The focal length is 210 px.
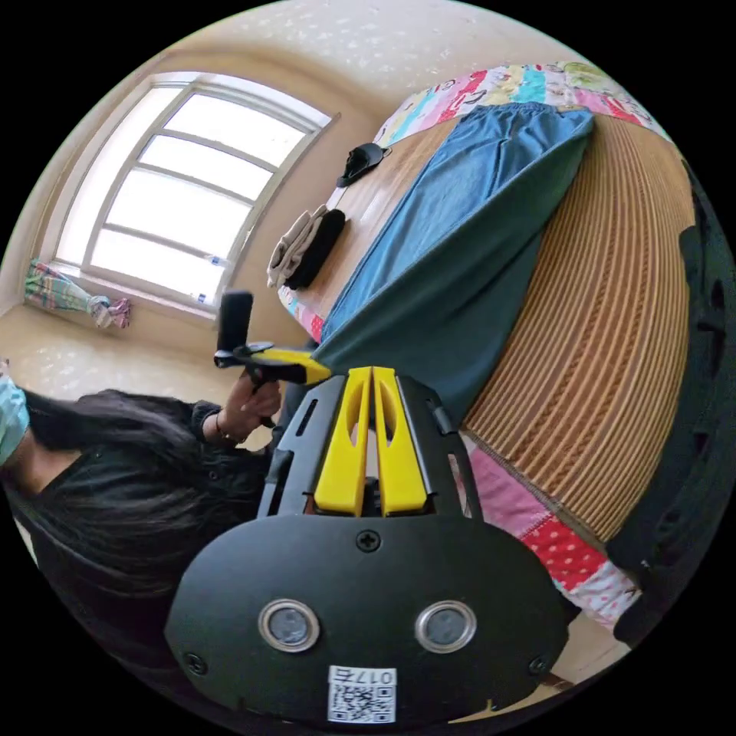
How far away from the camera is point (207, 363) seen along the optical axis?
1.346 meters

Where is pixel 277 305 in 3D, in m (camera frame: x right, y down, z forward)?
(-0.652, -0.492, 1.398)

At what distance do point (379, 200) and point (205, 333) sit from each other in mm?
1437

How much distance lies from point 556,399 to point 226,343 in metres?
0.409

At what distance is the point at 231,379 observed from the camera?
138.5 cm

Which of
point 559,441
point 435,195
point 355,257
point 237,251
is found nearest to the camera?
point 559,441

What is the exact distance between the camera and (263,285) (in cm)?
129.6

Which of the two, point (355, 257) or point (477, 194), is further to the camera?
point (355, 257)

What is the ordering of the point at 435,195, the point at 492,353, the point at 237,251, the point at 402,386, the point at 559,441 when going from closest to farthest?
1. the point at 402,386
2. the point at 559,441
3. the point at 492,353
4. the point at 435,195
5. the point at 237,251

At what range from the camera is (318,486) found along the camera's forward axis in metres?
0.062

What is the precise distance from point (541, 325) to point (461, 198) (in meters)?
0.291

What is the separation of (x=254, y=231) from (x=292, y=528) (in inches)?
63.82

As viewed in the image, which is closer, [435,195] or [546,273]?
[546,273]

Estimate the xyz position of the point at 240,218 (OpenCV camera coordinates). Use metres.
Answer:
(-0.902, -1.086, 1.099)

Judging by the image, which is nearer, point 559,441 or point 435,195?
point 559,441

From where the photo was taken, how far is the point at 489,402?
0.222 meters

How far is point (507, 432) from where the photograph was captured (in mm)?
198

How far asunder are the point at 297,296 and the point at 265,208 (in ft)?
2.994

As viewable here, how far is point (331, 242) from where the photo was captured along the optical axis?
2.154 feet

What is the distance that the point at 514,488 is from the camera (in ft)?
0.583

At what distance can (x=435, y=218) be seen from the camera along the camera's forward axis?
0.337 m

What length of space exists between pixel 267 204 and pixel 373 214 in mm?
1070

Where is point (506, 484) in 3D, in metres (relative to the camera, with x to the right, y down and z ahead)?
(0.146, 0.117, 0.186)
